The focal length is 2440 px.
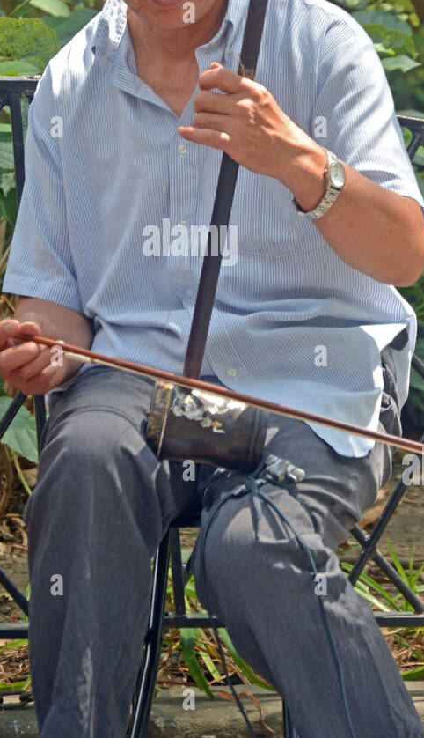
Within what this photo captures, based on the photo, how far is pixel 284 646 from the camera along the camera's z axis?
3.24m

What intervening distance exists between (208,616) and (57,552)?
5.06ft

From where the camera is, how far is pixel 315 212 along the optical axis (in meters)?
3.52

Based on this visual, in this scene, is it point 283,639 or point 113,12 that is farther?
point 113,12

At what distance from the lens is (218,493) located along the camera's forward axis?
3.64m

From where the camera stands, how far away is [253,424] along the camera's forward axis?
3.63m

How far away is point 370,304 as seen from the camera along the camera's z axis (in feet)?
13.4

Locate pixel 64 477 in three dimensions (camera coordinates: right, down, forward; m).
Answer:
(-0.21, 0.15, 3.43)

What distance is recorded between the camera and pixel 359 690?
10.5ft

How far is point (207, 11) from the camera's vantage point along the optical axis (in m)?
4.14

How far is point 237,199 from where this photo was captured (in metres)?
4.05

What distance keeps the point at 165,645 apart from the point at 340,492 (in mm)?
1738

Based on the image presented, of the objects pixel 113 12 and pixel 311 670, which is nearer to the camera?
pixel 311 670

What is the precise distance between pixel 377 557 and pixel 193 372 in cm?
143

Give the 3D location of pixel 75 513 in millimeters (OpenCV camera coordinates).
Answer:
(-190, 201, 3388)

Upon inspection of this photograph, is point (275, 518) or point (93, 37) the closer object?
point (275, 518)

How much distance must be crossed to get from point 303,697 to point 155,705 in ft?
5.52

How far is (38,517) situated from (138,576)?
20 centimetres

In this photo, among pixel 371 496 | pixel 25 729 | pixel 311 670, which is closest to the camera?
pixel 311 670

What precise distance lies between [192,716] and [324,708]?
1.66m

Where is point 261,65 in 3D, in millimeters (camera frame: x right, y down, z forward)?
(83, -506, 4056)

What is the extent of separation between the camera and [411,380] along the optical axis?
26.1 feet

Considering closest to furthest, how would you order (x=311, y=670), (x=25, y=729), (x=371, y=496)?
(x=311, y=670)
(x=371, y=496)
(x=25, y=729)
